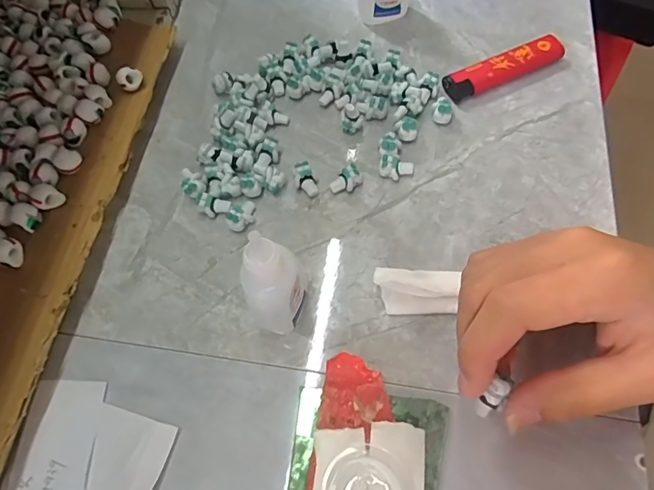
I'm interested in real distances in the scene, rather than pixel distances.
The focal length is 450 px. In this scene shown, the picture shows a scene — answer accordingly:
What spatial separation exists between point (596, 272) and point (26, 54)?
350 mm

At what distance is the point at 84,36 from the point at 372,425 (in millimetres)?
299

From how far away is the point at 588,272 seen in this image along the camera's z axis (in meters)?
0.161

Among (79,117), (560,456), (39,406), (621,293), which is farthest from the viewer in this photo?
(79,117)

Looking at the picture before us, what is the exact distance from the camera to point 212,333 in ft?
0.760

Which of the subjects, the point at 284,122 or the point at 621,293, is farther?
the point at 284,122

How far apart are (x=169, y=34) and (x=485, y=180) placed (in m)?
0.230

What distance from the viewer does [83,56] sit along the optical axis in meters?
0.292

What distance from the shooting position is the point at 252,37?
0.321m

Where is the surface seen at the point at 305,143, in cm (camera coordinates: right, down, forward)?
(-1.3, -6.3, 28.0)

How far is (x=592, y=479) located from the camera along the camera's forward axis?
0.637 feet

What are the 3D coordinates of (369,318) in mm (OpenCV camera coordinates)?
(22, 37, 229)

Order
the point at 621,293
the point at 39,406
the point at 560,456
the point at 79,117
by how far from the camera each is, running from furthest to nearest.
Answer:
the point at 79,117
the point at 39,406
the point at 560,456
the point at 621,293

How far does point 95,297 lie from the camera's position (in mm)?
245

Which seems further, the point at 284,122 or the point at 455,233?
the point at 284,122

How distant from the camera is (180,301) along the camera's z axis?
24.1 centimetres

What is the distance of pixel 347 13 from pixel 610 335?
269 mm

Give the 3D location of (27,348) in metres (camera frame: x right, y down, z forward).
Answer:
(-0.144, 0.050, 0.218)

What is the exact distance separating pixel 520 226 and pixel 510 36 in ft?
0.476

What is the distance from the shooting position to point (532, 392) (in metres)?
0.176

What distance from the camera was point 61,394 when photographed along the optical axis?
22.4 centimetres

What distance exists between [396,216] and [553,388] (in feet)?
0.383

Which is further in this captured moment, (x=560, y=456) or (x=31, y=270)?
(x=31, y=270)
